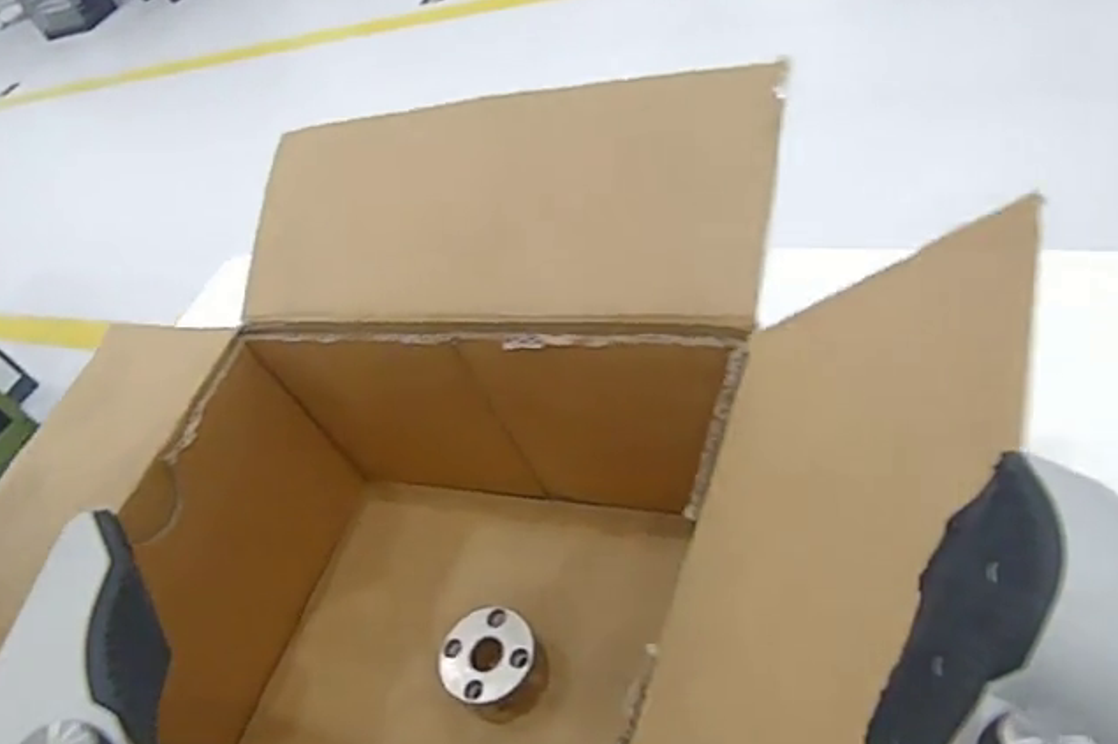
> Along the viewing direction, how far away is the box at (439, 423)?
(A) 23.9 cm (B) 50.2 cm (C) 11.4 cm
B
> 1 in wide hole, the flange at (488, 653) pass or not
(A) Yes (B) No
B
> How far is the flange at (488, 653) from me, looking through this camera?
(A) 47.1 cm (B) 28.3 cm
A
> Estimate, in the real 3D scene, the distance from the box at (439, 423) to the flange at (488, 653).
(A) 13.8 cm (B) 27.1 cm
A
